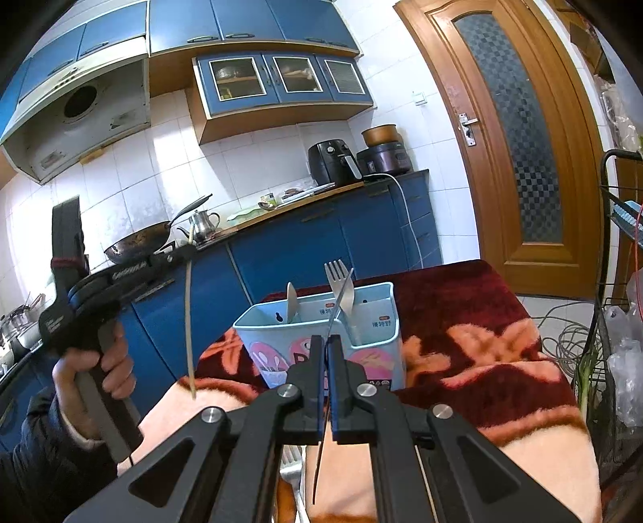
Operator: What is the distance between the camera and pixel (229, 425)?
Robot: 0.064m
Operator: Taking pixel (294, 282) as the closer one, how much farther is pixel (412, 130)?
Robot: 0.331m
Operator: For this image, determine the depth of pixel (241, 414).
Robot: 0.069m
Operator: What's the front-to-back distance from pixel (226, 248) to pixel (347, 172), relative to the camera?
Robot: 0.441m
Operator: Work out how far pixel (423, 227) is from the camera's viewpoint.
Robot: 1.380m
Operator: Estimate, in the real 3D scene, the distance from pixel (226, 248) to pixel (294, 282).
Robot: 0.289m
